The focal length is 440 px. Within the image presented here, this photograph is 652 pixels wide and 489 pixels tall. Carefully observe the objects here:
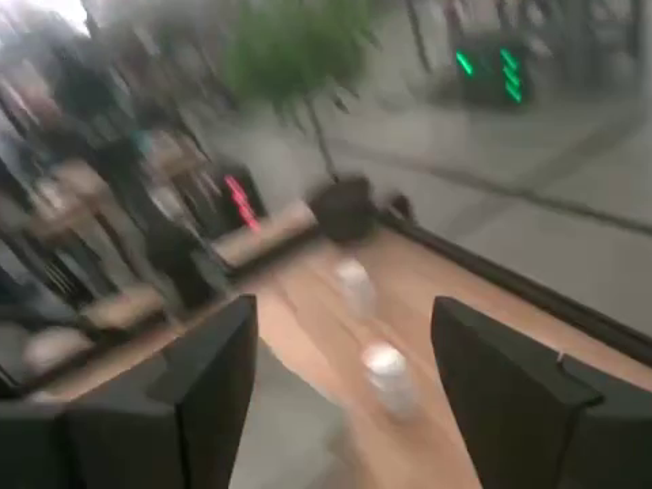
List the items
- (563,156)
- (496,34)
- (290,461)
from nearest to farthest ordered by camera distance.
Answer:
(290,461)
(563,156)
(496,34)

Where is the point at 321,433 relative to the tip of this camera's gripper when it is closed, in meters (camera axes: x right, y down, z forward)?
(-0.011, 0.190, 0.376)

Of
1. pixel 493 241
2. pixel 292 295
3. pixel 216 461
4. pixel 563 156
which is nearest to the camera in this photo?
pixel 216 461

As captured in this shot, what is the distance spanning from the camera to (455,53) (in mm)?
3769

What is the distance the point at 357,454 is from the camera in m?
0.457

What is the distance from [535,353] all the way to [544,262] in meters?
2.087

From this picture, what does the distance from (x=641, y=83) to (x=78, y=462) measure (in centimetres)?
395.1

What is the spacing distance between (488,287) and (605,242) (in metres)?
1.649

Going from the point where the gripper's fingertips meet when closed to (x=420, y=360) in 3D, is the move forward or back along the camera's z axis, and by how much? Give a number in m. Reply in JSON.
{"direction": "forward", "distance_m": 0.426}

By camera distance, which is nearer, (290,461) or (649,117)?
(290,461)

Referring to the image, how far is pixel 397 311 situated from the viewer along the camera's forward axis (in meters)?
0.624

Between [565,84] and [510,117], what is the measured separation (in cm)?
44.0

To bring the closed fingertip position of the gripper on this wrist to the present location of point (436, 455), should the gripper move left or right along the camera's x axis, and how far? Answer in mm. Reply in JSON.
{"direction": "right", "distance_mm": 101}

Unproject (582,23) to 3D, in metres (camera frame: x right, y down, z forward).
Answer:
(1.716, -1.483, 3.023)

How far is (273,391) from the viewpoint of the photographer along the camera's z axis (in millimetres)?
553

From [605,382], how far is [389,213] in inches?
30.54

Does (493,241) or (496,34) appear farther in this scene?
(496,34)

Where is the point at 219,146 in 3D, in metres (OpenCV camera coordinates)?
(-0.887, -0.815, 3.609)

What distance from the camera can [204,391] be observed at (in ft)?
0.225

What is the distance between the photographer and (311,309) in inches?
27.28

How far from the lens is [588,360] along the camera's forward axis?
46.8cm

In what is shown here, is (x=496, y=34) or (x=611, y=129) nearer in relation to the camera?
(x=611, y=129)

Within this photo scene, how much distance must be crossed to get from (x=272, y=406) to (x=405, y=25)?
14.463 ft

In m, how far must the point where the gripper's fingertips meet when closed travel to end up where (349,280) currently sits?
0.499

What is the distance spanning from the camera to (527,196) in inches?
95.61

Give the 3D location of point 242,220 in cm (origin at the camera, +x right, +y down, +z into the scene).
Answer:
(-55.9, -15.8, 291.1)

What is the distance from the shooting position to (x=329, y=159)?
154.54 inches
